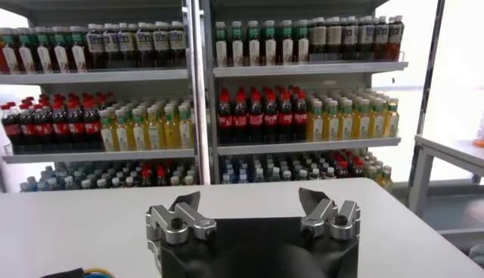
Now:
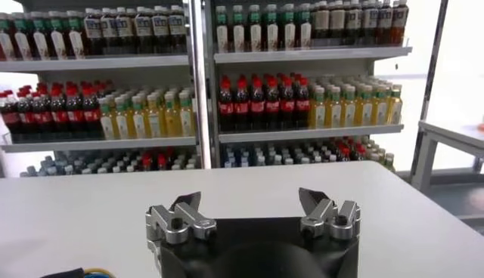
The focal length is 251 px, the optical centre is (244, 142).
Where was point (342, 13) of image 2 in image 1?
[339, 29]
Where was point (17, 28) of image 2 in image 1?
[21, 42]
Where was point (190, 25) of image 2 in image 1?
[190, 40]
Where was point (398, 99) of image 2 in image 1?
[394, 112]
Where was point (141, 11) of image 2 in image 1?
[143, 27]
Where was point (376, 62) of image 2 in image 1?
[373, 76]
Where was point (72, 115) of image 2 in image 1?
[73, 127]
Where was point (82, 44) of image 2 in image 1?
[84, 58]
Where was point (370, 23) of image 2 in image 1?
[366, 38]
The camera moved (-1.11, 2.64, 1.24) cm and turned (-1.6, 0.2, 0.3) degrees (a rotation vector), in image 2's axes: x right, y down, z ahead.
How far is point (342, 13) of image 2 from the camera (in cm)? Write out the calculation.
In image 1: (339, 29)
Lens distortion: small
Corrected for the turn = (339, 29) rotated by (1.6, -0.2, -0.3) degrees = (339, 20)
Parallax in y = 20 - 13 = 7 px, too small to triangulate
Depth ≈ 108.2 cm
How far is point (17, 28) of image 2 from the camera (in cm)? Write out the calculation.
In image 1: (21, 42)
Lens distortion: small
Corrected for the turn = (21, 42) rotated by (1.6, -0.2, -0.3) degrees = (16, 35)
Parallax in y = 35 - 28 = 7 px, too small to triangulate
Depth ≈ 106.1 cm
